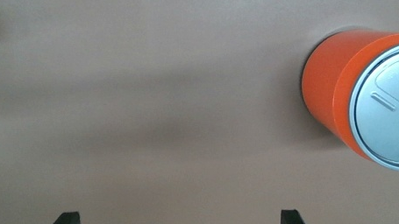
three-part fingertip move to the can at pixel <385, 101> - right 9 in, up 1 in and forward 10 in
